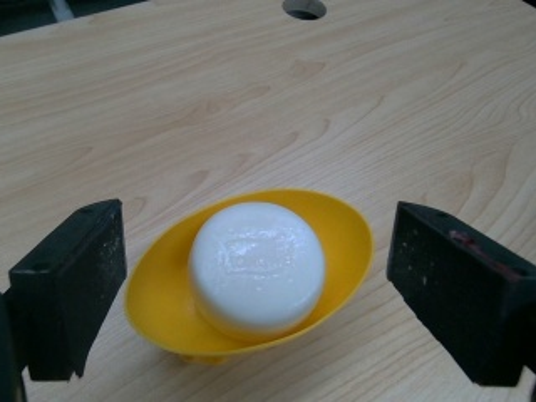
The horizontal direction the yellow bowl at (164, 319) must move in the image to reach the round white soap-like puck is right.
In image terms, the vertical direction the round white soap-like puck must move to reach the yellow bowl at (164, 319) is down.
